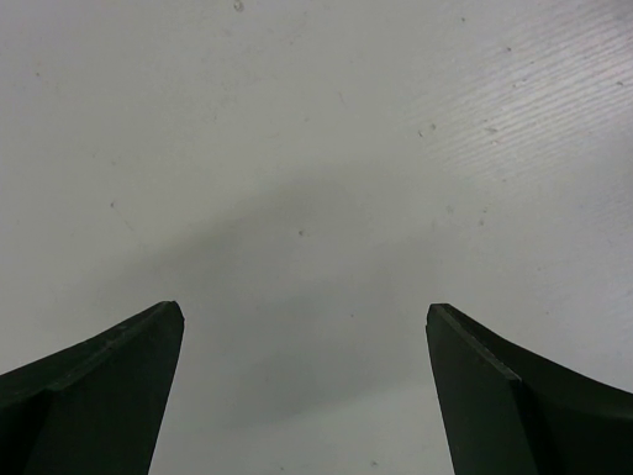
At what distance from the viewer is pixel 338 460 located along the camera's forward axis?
301mm

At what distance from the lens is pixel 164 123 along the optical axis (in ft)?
0.957

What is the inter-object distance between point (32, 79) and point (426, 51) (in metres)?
0.240

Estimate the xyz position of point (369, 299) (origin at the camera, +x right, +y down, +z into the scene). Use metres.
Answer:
(0.031, 0.036, 0.281)

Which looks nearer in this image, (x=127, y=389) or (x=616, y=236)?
(x=127, y=389)

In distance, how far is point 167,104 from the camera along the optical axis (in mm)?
289

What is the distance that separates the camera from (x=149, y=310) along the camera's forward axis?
0.135 meters

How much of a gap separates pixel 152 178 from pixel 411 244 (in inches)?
6.37

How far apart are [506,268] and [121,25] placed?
26.2 centimetres

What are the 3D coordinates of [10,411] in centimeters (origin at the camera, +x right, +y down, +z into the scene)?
(-4.4, 2.5, 6.8)

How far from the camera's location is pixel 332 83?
26.8 cm

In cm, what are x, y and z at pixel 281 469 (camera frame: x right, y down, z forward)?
(-2.3, 15.3, 31.1)

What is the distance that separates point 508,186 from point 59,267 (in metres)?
0.286

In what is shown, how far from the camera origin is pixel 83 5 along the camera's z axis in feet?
0.955

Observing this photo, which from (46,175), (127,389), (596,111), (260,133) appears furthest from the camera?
(46,175)

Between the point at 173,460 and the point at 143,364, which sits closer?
the point at 143,364

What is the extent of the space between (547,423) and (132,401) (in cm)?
8.8

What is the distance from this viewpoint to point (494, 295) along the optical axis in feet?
0.872

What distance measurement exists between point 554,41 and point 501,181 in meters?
0.073

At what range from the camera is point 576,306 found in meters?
0.257

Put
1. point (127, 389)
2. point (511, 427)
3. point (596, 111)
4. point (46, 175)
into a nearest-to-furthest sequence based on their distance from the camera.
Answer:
1. point (511, 427)
2. point (127, 389)
3. point (596, 111)
4. point (46, 175)

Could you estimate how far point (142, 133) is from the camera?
0.296m

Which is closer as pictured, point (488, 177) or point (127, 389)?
point (127, 389)
